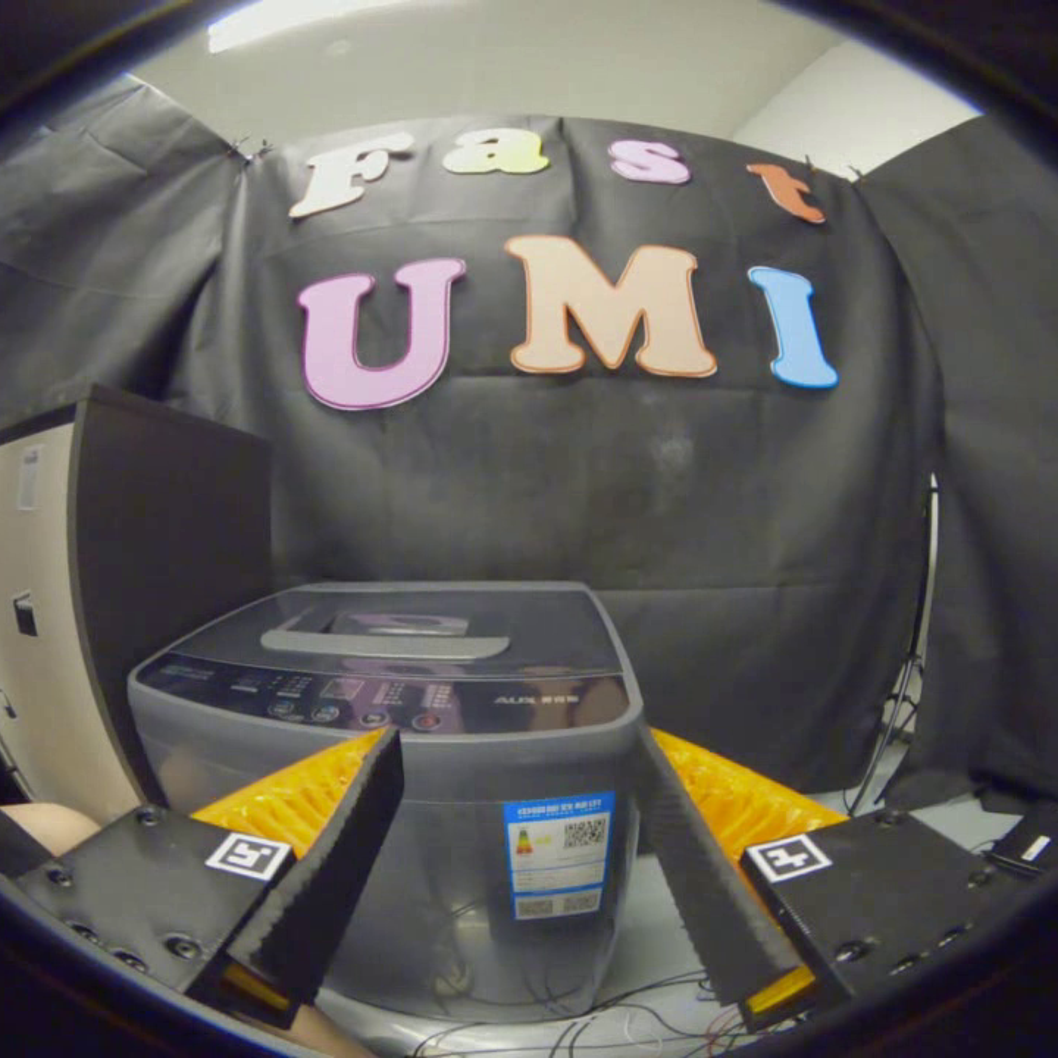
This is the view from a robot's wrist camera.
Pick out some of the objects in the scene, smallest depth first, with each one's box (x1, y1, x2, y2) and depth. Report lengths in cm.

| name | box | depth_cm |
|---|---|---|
| gray washing machine | [129, 582, 642, 1021] | 23.6 |
| colorful foam letter | [505, 235, 717, 378] | 65.5 |
| colorful foam letter | [748, 266, 839, 389] | 69.9 |
| colorful foam letter | [298, 259, 466, 410] | 70.4 |

